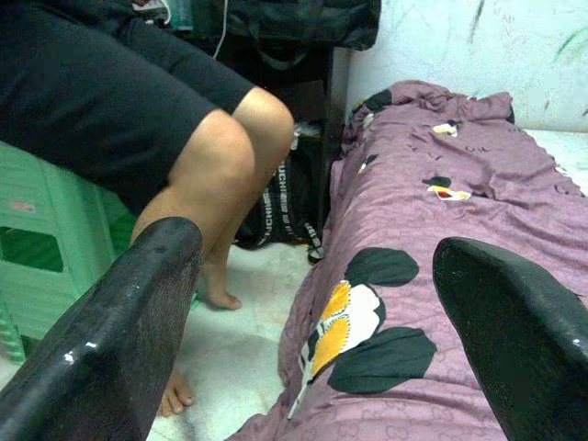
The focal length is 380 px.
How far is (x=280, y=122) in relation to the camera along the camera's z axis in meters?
0.698

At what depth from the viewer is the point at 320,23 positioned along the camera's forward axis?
37.02 inches

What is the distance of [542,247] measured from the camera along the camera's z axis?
1.722ft

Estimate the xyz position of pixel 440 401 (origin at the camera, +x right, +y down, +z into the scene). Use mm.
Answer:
(114, 145, 293)

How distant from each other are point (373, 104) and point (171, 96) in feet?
3.089

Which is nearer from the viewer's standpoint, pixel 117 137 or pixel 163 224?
pixel 163 224

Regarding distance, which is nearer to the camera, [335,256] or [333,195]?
[335,256]

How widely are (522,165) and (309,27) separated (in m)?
0.610

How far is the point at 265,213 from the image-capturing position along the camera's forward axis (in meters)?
1.219

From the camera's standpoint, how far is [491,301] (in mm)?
76

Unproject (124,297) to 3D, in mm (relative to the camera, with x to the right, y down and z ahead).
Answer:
(-29, 13, 63)

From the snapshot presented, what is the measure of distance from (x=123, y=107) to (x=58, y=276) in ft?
1.285

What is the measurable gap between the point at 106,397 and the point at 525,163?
980 millimetres

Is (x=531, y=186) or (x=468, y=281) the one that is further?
(x=531, y=186)

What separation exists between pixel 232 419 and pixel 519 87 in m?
1.339

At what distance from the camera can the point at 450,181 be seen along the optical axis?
742 mm

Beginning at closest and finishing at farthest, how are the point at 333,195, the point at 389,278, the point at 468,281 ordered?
the point at 468,281, the point at 389,278, the point at 333,195

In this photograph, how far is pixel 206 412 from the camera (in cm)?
76.8

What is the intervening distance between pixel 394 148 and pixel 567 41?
0.790 metres

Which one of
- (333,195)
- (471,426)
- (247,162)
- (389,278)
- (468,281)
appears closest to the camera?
(468,281)

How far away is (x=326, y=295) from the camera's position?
1.858 ft

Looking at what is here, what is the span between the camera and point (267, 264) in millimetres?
1221

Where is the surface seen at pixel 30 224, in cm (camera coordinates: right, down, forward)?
(-48.4, 1.2, 68.5)
